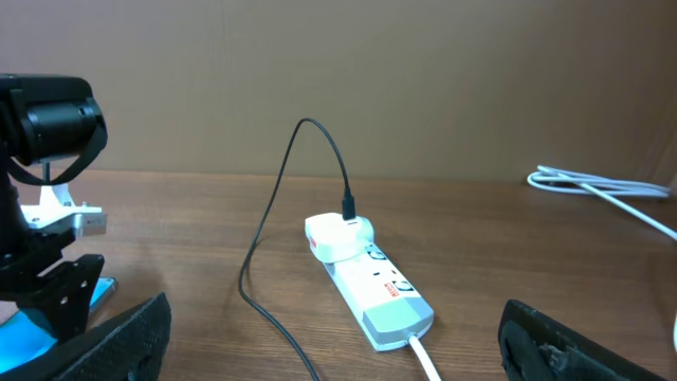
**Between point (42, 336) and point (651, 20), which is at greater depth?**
point (651, 20)

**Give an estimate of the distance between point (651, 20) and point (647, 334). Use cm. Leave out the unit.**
46.9

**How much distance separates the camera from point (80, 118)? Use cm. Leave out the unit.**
28.2

